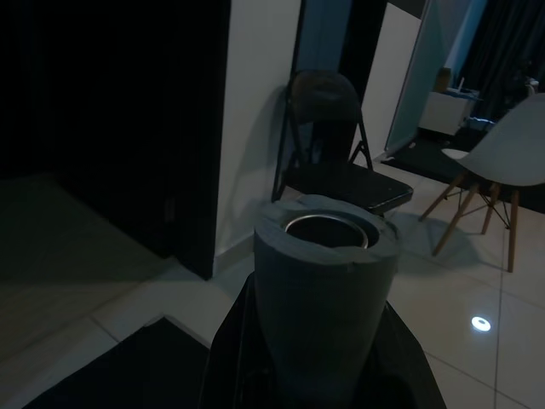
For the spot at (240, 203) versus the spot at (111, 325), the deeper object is the spot at (240, 203).
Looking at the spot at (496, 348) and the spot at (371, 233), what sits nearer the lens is the spot at (371, 233).
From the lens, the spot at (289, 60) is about one hundred five centimetres away.
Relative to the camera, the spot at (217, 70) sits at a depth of eighty-four centimetres.
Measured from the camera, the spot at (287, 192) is one hundred twenty-nine centimetres away.
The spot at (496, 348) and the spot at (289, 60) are one hundred six centimetres apart.
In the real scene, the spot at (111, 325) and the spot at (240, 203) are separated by fifty-one centimetres, point to point.
